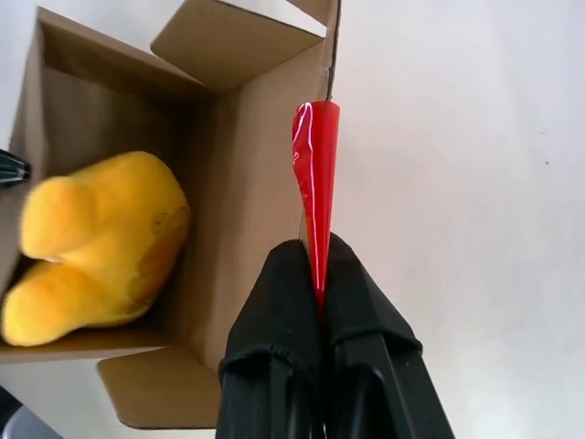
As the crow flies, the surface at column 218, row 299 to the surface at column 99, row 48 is 5.0 inches.
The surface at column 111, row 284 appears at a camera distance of 6.0 inches.
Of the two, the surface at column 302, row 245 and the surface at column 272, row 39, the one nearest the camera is the surface at column 302, row 245.
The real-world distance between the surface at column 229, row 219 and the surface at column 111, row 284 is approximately 2.3 inches.
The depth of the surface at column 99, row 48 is 6.4 inches.
